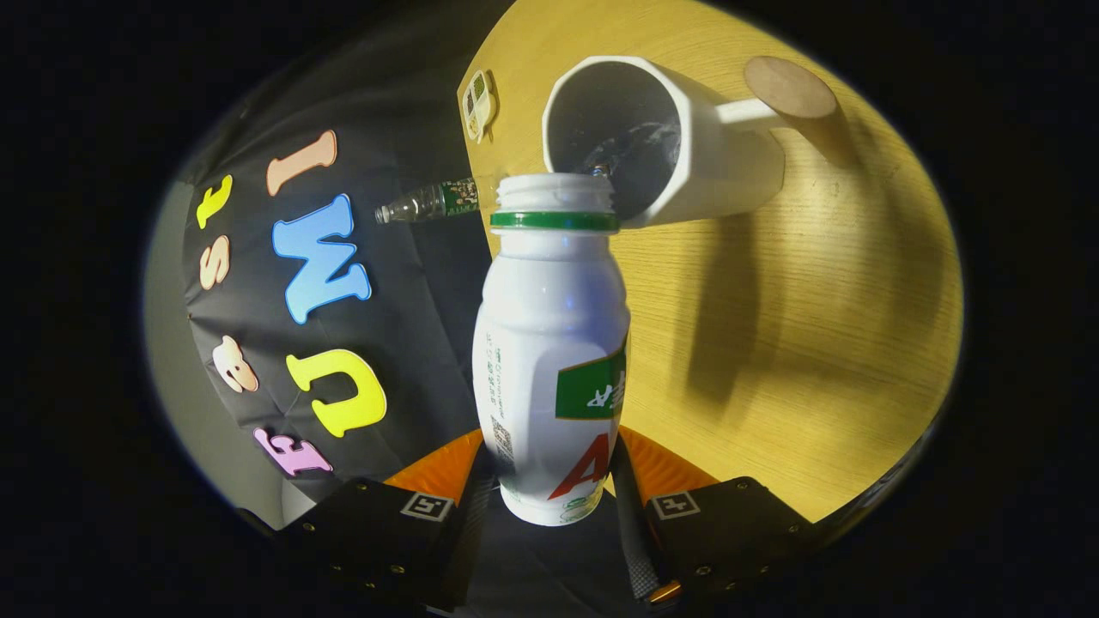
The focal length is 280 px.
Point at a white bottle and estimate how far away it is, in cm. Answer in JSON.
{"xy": [549, 343], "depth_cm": 7.6}
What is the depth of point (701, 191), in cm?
7.8
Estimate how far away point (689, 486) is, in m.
0.08
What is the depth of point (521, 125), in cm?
30.0
